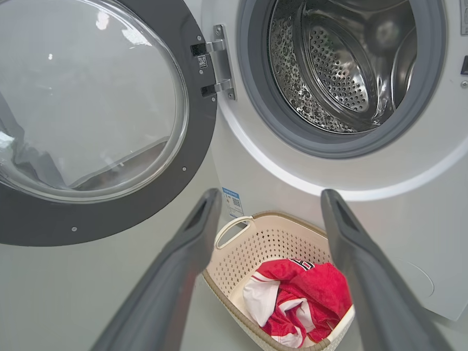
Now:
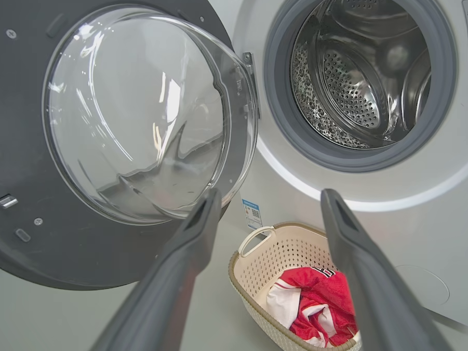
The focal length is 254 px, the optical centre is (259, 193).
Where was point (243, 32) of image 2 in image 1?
[213, 1]
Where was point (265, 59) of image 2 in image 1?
[237, 33]
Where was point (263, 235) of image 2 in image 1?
[242, 226]
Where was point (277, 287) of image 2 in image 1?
[253, 281]
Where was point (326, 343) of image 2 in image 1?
[304, 339]
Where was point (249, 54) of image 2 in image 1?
[220, 26]
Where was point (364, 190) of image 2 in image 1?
[349, 178]
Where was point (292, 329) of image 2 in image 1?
[267, 325]
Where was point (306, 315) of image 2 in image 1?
[283, 310]
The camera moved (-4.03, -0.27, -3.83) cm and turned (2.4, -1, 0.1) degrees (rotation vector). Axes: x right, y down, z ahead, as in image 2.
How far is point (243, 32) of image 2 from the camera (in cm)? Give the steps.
Match in image 1: (213, 1)
Lens distortion: small
Corrected for the turn = (213, 1) rotated by (-2.4, 1, -0.1) degrees = (219, 18)
Disparity in x = 219 − 243 = -24 px
Pixels from centre = 219 − 259 = -40 px
Depth = (focal length × move right − pixels from centre × move ahead) / disparity = (254 × (-4.03) − (-40) × (-3.83)) / (-24) = (-1023.62 − 153.2) / (-24) = -1176.82 / (-24) = 49.0 cm
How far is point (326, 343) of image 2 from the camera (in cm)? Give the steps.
Match in image 1: (304, 339)
Lens distortion: small
Corrected for the turn = (304, 339) rotated by (-2.4, 1, -0.1) degrees = (310, 354)
Disparity in x = 310 − 326 = -16 px
Pixels from centre = 310 − 259 = 51 px
Depth = (focal length × move right − pixels from centre × move ahead) / disparity = (254 × (-4.03) − 51 × (-3.83)) / (-16) = (-1023.62 − (-195.33)) / (-16) = -828.29 / (-16) = 51.8 cm
